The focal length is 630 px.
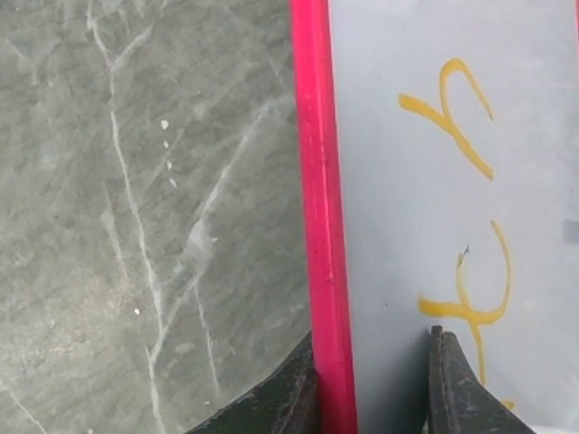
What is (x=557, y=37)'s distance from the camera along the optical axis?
0.979ft

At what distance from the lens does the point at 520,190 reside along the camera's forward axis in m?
0.219

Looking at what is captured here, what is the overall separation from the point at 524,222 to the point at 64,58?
0.237m

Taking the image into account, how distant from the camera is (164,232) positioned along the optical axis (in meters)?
0.334

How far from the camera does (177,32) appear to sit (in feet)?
1.134

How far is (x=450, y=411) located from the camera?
0.298 feet

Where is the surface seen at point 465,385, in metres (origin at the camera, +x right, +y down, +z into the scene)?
(0.030, 0.029, 0.103)

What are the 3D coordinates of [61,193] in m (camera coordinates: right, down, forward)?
(-0.107, -0.010, 0.329)

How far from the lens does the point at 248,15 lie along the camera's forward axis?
0.352m

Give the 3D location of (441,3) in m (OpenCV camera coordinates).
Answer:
(0.041, -0.058, 0.169)

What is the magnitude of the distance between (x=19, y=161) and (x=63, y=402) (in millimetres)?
116

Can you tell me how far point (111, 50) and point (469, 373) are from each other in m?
0.281

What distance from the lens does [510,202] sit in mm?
208

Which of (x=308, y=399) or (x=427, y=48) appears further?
(x=427, y=48)

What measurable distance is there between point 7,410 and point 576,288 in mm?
279

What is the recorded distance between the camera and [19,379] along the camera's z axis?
0.317 metres

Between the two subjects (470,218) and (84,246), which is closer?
(470,218)

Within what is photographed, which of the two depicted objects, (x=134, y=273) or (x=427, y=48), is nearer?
(x=427, y=48)

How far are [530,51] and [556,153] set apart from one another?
0.054 metres

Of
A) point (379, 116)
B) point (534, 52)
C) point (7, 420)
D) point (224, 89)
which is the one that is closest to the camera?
point (379, 116)

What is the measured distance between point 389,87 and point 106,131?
22.6cm

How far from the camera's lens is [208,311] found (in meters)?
0.333

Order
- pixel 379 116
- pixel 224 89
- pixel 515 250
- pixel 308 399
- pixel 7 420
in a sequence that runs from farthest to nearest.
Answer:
1. pixel 224 89
2. pixel 7 420
3. pixel 515 250
4. pixel 379 116
5. pixel 308 399
